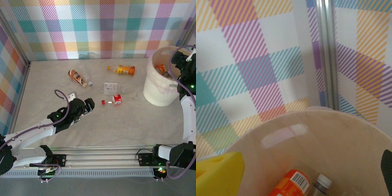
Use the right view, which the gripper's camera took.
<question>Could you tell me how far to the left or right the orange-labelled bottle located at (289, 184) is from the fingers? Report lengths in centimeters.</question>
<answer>Probably 4.0 cm left.</answer>
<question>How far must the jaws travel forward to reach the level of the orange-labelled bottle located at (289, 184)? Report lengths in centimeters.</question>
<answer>That'd be 12.8 cm.</answer>
